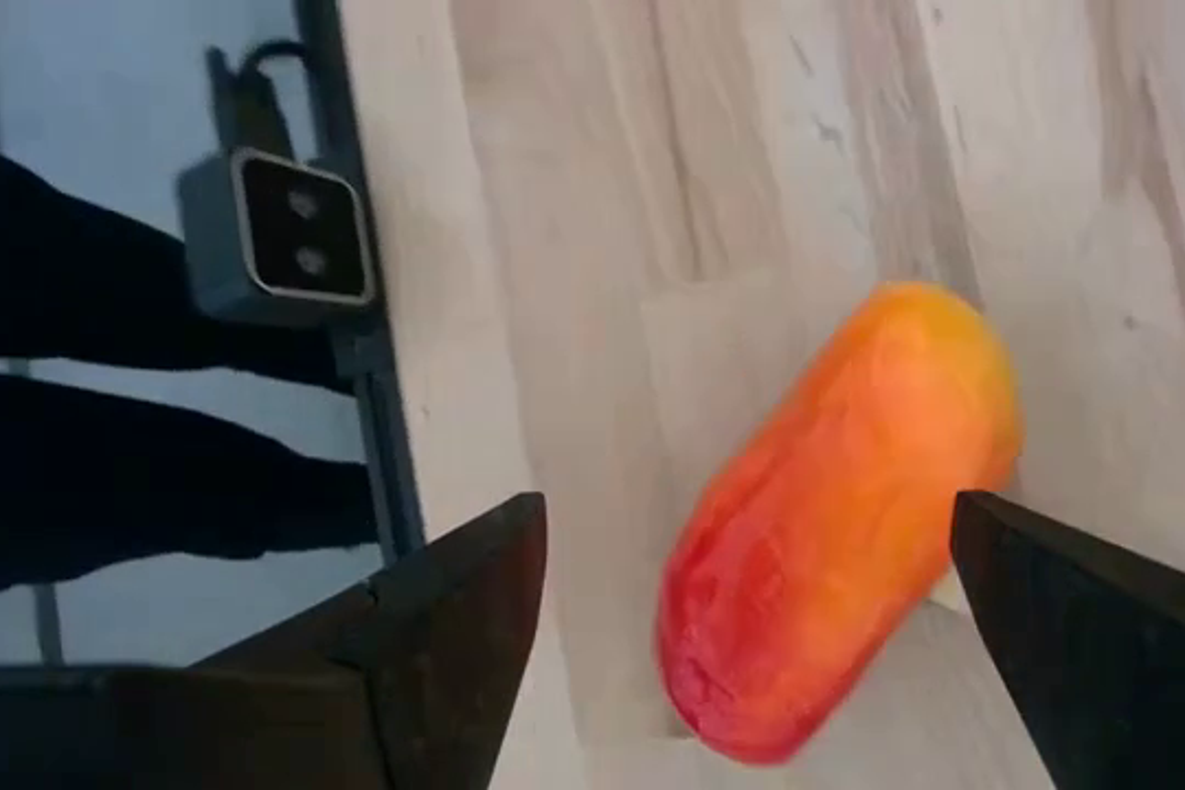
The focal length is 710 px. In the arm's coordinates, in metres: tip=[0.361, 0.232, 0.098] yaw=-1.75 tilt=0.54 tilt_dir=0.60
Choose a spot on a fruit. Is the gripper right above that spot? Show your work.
Fruit: at (810, 556)
Going straight down, the gripper lands at: (808, 490)
Gap right in the picture ≈ 0.001 m
Gap up in the picture ≈ -0.014 m
Picture right, in the arm's axes = (cos(yaw), sin(yaw)) = (cos(-1.75), sin(-1.75)) = (-0.178, -0.984)
Picture up, in the arm's axes = (-sin(yaw), cos(yaw)) = (0.984, -0.178)
Move = gap right × picture right + gap up × picture up = 0.001 × (-0.178, -0.984) + (-0.014) × (0.984, -0.178) = (-0.014, 0.002) m
New position = tip + move = (0.361, 0.232) + (-0.014, 0.002) = (0.347, 0.234) m
Length of the move = √((-0.014)² + 0.002²) = 0.014 m
Lined up (within 0.02 m)? 0.014 < 0.02, so yes
